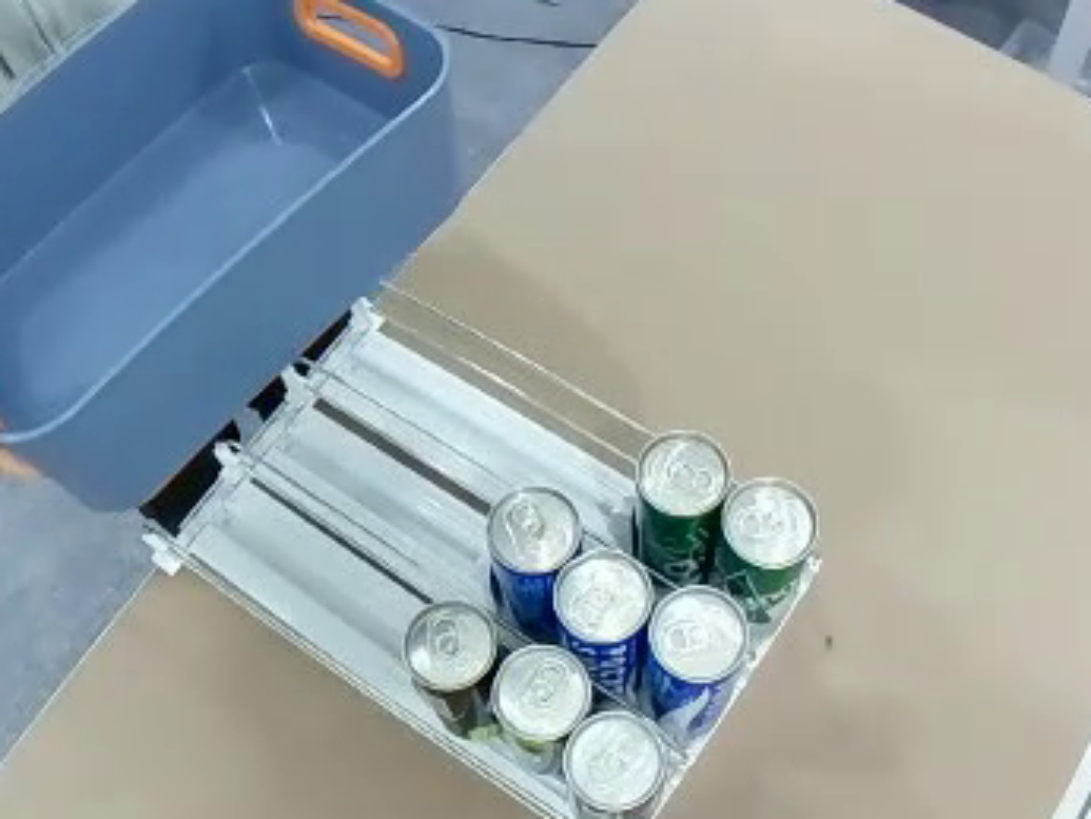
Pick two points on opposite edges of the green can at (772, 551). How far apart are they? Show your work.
Actual size ≈ 4.7 cm
Endpoints: (721, 526), (801, 565)
Apparent size = √((801 − 721)² + (565 − 526)²) = 89 px
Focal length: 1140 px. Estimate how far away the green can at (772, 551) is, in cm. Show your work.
Distance = focal length × actual size ÷ apparent size = 1140 × 4.7 ÷ 89 = 60.2 cm
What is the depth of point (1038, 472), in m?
0.713
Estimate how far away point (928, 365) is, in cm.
75.4
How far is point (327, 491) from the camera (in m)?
0.783
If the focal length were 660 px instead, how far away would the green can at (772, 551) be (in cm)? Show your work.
Distance = focal length × actual size ÷ apparent size = 660 × 4.7 ÷ 89 = 34.9 cm
